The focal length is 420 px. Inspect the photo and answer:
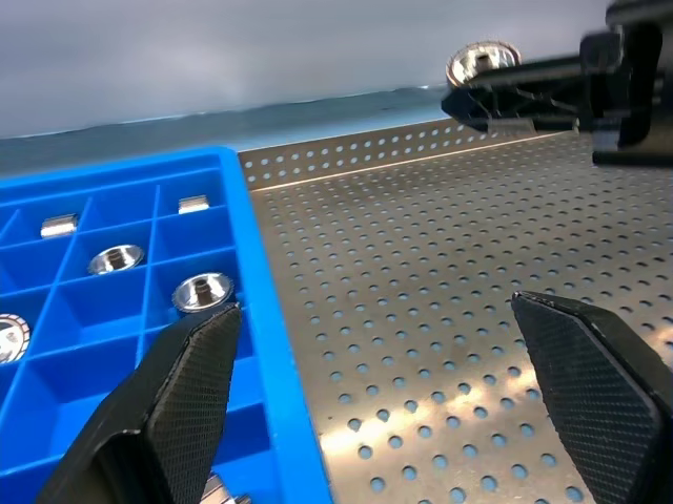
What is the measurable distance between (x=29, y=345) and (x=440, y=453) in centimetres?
20.4

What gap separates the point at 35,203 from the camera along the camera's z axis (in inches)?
11.08

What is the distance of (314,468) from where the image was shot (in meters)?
0.13

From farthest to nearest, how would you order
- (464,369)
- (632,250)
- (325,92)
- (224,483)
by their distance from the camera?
(325,92) > (632,250) > (464,369) > (224,483)

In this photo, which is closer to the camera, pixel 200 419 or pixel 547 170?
pixel 200 419

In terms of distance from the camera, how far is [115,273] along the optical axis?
0.23m

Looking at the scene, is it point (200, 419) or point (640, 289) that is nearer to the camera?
point (200, 419)

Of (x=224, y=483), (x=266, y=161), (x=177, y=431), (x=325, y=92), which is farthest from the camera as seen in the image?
(x=325, y=92)

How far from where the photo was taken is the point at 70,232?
274mm

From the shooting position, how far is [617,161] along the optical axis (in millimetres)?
164

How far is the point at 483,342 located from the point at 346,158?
254 millimetres

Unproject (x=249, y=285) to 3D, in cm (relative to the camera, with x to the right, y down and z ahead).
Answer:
(-4.2, 1.5, 20.3)

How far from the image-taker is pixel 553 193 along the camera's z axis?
397 mm

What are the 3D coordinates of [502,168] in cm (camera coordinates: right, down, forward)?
(17.4, -9.2, 44.0)

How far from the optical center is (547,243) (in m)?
0.33

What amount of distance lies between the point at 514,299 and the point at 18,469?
0.583 ft

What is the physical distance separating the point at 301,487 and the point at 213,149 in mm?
270

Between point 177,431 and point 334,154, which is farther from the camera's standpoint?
point 334,154

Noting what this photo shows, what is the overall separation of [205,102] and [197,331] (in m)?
0.49

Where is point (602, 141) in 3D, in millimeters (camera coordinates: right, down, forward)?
(106, -46, 165)

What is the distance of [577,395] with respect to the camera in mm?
78

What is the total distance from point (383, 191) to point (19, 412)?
1.059 feet

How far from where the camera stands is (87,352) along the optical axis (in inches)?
7.90
